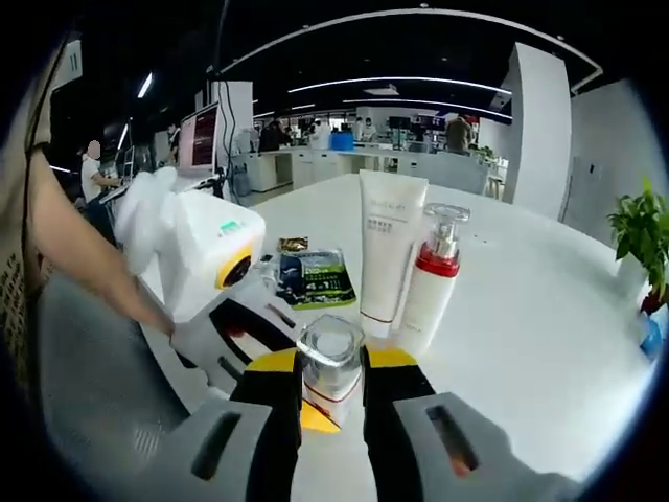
1. How far from the camera would you say the surface at (504, 192) is? In cm, please. Tell me briefly.
Maybe 214 centimeters.
2. depth of the surface at (486, 361)
In cm, please. Tell me briefly.
It's roughly 19 centimeters from the lens.
3. Is the surface at (454, 311) at less than 12 centimeters from the camera? Answer yes or no.
no
